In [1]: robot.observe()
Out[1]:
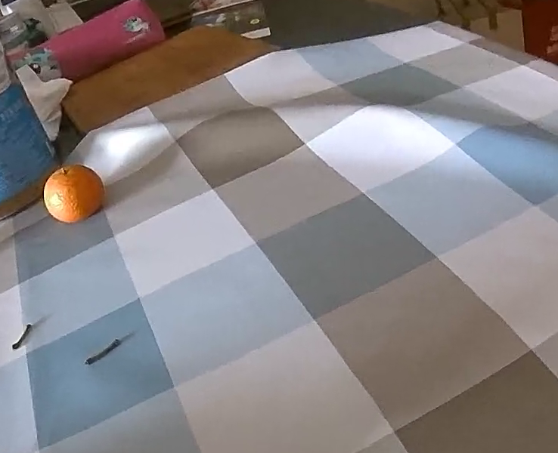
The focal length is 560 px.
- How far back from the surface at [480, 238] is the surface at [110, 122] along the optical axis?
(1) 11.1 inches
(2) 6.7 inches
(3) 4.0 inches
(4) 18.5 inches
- (2)
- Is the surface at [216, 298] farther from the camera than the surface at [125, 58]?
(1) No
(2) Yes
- (1)
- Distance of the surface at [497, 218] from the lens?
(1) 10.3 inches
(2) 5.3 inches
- (1)
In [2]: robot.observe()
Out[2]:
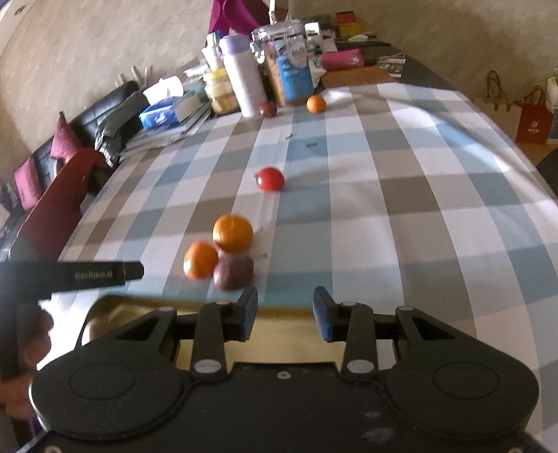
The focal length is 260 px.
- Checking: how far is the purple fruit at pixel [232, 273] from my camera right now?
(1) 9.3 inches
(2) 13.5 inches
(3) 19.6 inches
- (1)
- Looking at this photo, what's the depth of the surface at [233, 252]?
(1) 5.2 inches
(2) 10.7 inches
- (2)
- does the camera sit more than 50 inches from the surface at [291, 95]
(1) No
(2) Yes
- (1)
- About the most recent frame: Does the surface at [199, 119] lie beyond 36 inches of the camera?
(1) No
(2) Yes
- (1)
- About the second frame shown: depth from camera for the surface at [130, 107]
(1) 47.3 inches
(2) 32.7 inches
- (2)
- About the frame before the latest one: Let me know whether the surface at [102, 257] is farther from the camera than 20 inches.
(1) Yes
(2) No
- (2)
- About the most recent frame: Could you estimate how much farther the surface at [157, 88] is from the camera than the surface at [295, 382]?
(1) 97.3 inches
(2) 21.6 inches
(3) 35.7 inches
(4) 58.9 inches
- (2)
